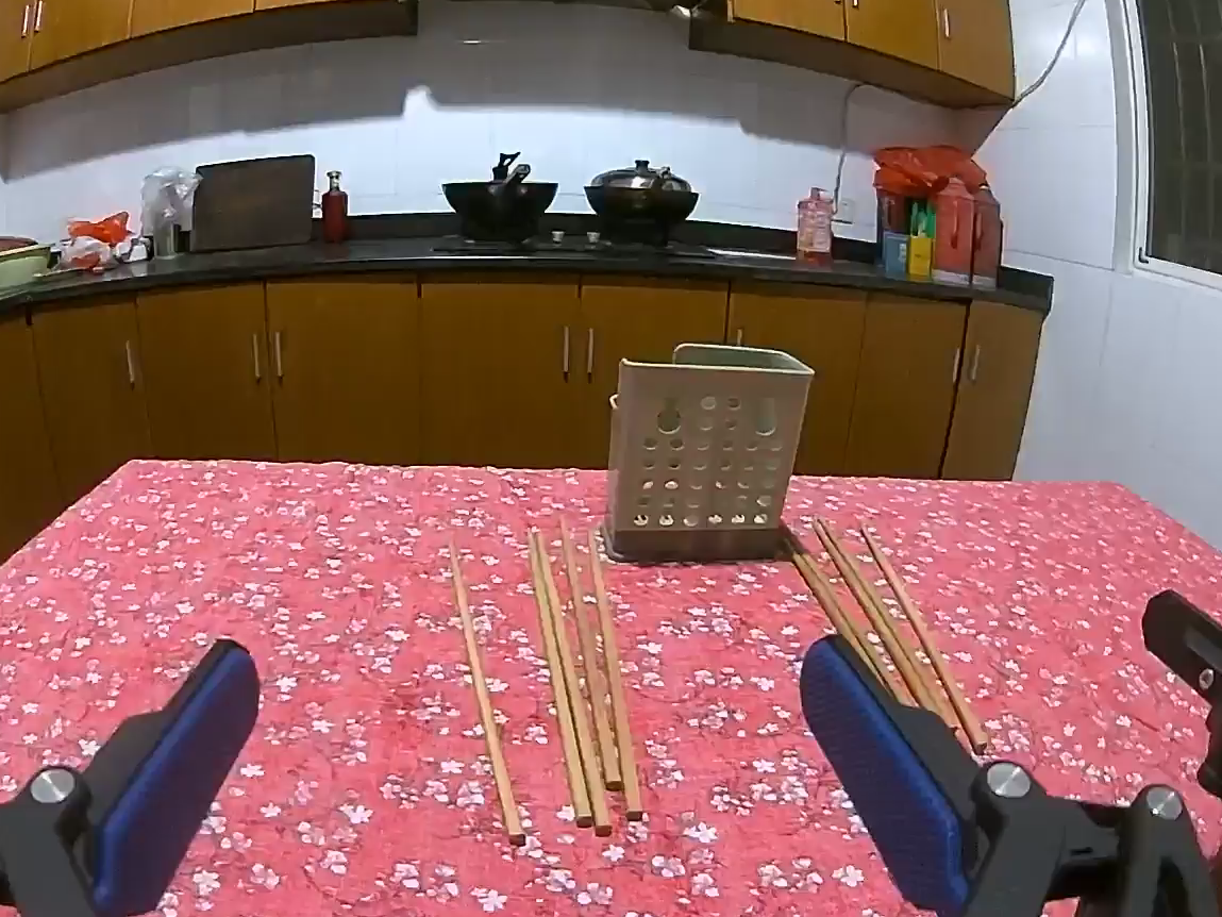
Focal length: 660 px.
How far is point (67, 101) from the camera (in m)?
1.644
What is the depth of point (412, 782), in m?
0.261
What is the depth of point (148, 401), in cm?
150.8
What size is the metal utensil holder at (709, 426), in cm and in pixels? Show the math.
Actual span ≈ 15.7 cm
Edge pixels: (701, 559), (715, 345)
Span in the image = sqrt((715 - 701)^2 + (559 - 345)^2) = 214 px
